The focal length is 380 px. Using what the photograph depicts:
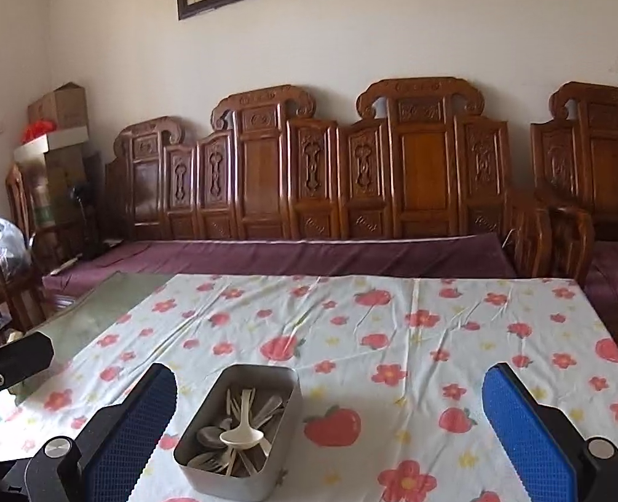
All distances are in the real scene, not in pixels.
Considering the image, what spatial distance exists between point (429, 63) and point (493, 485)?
1.49 meters

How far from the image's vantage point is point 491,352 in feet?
1.89

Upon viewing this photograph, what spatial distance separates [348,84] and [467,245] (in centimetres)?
83.2

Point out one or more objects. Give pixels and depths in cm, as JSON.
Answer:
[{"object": "tin", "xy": [240, 485], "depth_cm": 35.8}]

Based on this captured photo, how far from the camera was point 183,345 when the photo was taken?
725mm

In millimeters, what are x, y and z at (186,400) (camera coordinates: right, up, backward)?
(-204, -243, -563)

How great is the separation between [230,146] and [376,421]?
58.87 inches

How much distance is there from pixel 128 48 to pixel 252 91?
2.965ft

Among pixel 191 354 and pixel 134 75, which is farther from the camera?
pixel 134 75

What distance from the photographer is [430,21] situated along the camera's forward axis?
1301 millimetres

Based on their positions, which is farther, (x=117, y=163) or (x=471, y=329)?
(x=117, y=163)

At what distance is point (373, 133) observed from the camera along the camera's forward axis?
4.882 ft

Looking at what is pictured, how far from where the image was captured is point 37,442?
1.496ft

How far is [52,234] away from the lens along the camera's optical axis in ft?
5.48

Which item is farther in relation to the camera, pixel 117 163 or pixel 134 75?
pixel 117 163

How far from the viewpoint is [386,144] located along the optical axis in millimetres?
1473

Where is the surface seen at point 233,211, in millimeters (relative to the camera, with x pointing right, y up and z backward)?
(-353, 187, -1742)

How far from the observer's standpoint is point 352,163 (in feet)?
5.02
